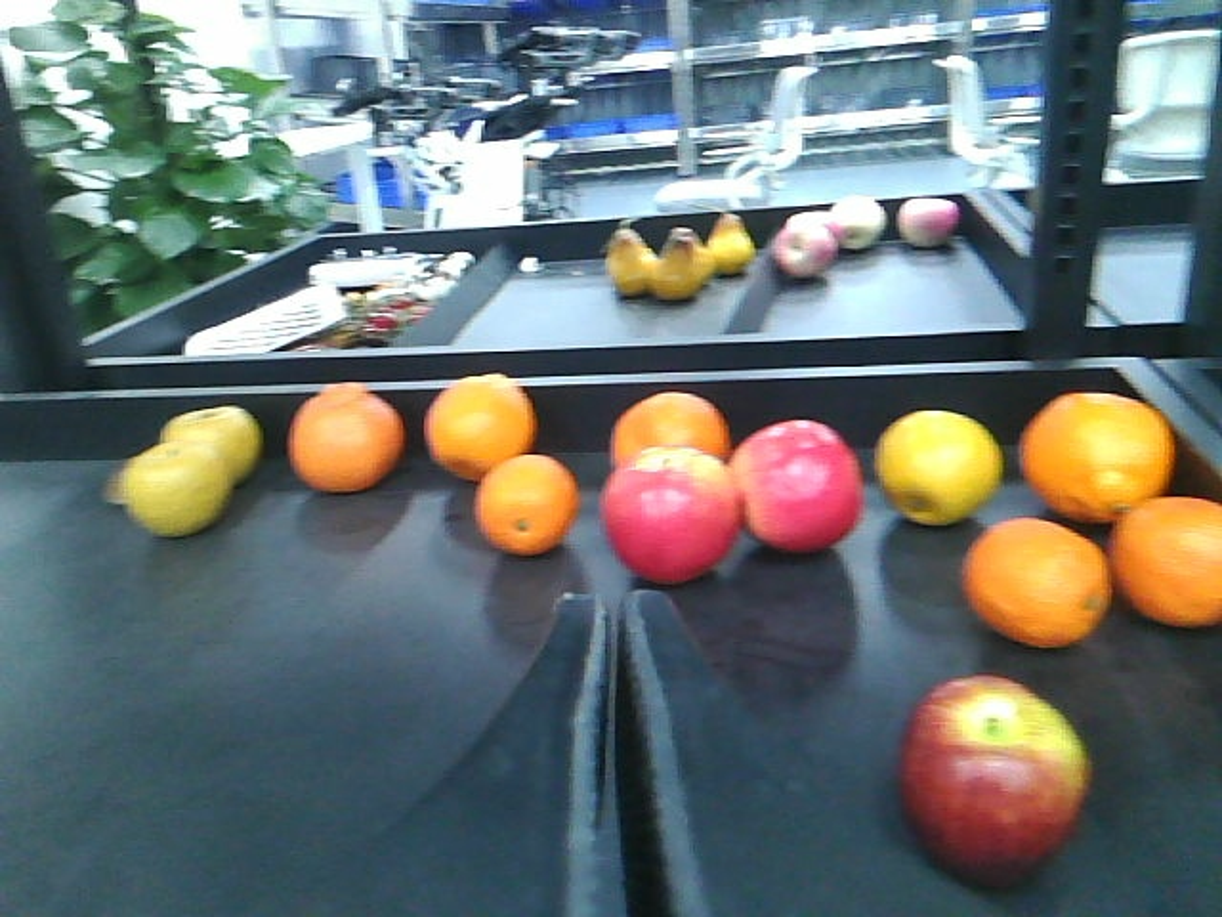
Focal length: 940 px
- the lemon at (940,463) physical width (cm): 8.6
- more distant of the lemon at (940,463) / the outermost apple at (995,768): lemon
